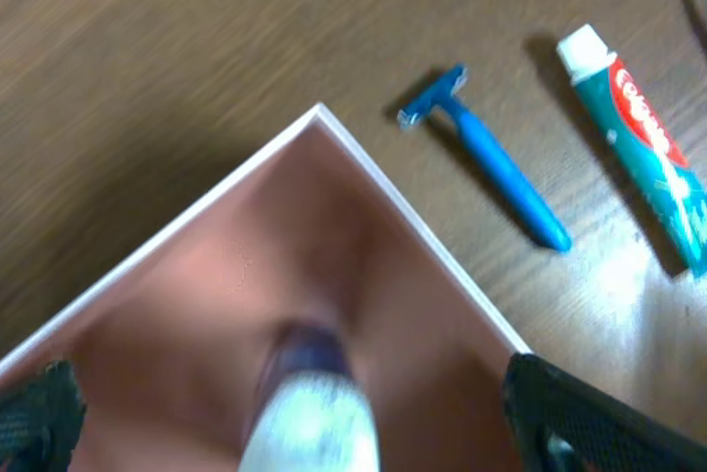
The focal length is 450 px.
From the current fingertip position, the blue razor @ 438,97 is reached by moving 7.5 cm right, 2.6 cm up and 17.5 cm forward.
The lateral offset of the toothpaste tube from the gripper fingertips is 18.3 cm right.
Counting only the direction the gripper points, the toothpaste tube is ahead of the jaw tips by 15.0 cm.
